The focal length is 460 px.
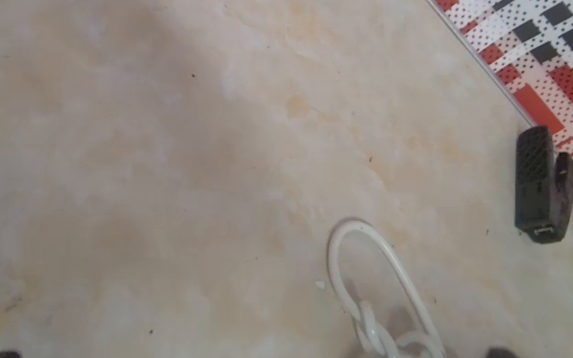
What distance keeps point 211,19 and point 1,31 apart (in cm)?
12.9

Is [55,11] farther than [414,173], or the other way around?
[414,173]

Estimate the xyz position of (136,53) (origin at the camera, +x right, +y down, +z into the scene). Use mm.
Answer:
(-89, -70, 261)

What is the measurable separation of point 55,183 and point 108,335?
0.233 ft

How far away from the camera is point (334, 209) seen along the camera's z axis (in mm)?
317

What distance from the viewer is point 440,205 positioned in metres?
0.384

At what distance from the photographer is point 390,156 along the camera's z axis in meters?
0.367

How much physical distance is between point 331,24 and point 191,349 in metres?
0.254

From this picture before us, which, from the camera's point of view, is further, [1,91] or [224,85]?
[224,85]

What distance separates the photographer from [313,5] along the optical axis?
14.46 inches

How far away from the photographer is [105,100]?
0.242 m

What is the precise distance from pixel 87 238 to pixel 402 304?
8.23 inches

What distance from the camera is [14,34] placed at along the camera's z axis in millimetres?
222

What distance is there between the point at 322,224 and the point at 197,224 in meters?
0.088

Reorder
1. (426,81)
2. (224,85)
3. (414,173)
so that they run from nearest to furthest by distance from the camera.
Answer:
(224,85)
(414,173)
(426,81)

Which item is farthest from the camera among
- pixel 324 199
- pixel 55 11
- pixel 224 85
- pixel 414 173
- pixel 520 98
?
pixel 520 98

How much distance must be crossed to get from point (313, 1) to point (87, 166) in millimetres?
230

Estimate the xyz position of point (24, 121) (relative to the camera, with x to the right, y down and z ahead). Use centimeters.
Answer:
(-12.9, -2.7, 21.6)

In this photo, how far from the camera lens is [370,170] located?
348 mm

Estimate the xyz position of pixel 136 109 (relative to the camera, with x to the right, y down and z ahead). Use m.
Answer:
(-0.085, -0.037, 0.252)

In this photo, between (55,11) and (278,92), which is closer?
(55,11)

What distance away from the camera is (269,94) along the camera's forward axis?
0.312 metres

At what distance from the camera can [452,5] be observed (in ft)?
1.734
